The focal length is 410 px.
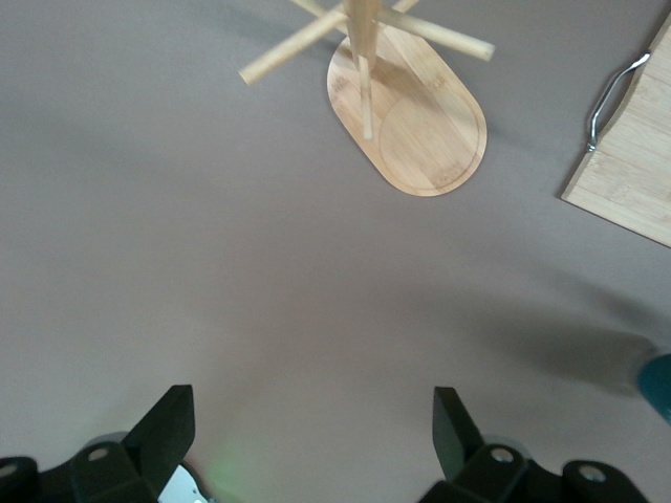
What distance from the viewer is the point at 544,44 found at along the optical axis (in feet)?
1.515

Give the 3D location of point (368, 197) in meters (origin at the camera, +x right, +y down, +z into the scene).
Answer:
(0.038, -0.075, 0.525)

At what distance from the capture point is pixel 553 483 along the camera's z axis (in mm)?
100

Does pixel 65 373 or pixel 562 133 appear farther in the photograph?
pixel 65 373

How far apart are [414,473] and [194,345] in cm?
40.0

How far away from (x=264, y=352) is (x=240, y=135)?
1.011ft

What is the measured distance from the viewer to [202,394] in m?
0.629

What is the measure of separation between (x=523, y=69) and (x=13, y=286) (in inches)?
29.84

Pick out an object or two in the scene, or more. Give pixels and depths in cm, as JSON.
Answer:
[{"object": "rack", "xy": [419, 126], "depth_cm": 48.7}]

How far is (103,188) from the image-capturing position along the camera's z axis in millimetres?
545

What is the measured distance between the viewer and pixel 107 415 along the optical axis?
654mm

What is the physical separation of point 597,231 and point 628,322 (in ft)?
0.463

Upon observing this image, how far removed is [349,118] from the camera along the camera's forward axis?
0.490 meters

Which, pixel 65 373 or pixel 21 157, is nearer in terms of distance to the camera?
pixel 21 157

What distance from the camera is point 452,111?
48.0 cm

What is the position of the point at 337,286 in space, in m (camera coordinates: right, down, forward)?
(-0.002, 0.042, 0.563)

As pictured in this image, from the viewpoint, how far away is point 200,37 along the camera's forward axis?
1.591 feet

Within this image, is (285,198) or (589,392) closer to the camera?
(285,198)
